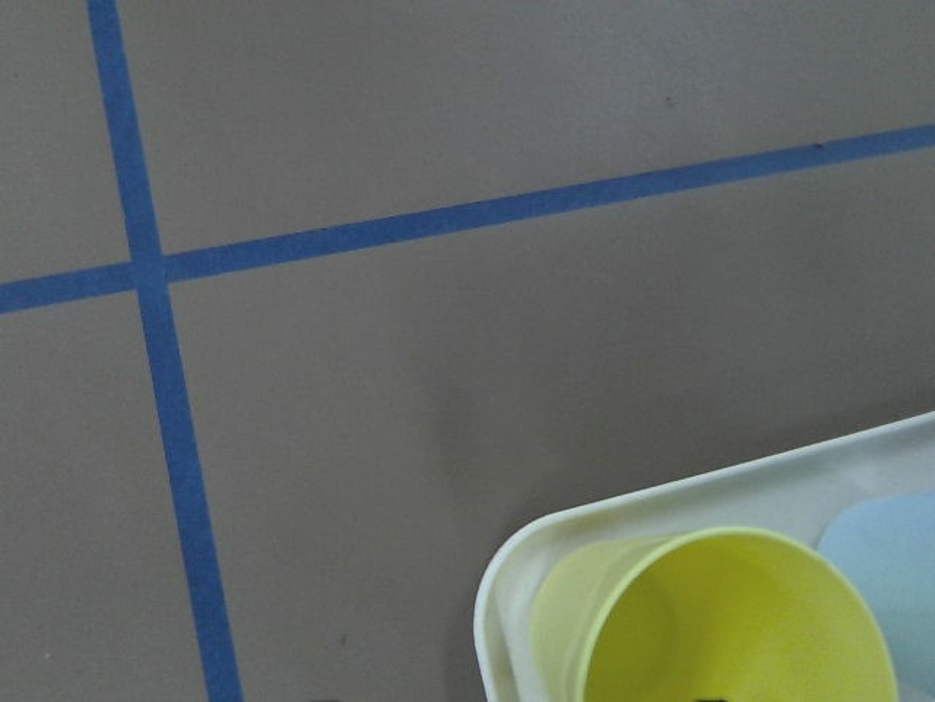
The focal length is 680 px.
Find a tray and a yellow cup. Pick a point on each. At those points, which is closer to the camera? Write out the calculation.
Tray: pixel (791, 493), depth ≈ 24.9 cm
Yellow cup: pixel (728, 613), depth ≈ 21.5 cm
Depths: 21.5 < 24.9
Answer: yellow cup
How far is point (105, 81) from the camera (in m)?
0.238
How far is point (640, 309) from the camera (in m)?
0.255
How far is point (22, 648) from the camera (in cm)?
20.2
